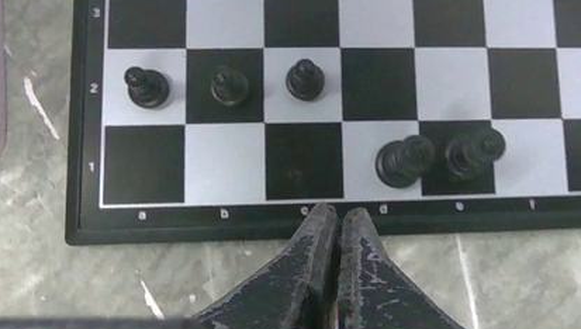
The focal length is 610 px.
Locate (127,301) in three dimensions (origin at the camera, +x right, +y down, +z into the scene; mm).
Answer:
(-66, 56, 260)

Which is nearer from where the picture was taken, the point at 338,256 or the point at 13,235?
the point at 338,256

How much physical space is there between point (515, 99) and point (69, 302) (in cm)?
20.3

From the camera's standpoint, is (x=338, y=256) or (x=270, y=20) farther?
(x=270, y=20)

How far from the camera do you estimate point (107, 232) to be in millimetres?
248

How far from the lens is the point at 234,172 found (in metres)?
0.25

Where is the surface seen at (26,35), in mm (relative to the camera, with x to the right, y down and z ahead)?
(-112, -55, 274)

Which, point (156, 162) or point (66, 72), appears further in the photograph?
point (66, 72)

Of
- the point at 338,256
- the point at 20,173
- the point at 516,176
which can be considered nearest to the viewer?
the point at 338,256

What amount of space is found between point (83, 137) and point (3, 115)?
0.04m

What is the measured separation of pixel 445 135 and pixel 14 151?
0.18 meters

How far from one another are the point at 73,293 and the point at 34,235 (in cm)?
2.9

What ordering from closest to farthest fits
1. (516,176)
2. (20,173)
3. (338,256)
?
(338,256) < (516,176) < (20,173)

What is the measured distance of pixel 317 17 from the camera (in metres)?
0.26

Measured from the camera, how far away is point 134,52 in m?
0.26

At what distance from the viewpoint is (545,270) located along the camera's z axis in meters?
0.26

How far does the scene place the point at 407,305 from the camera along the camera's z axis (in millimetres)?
86

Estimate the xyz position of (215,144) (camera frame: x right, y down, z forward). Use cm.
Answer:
(-2.9, -0.8, 25.0)

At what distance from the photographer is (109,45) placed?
0.841 feet

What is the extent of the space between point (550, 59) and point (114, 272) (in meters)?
0.20

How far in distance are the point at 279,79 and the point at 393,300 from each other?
17.4 centimetres

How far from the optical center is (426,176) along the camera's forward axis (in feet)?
0.81

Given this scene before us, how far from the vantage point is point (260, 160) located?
0.25 m
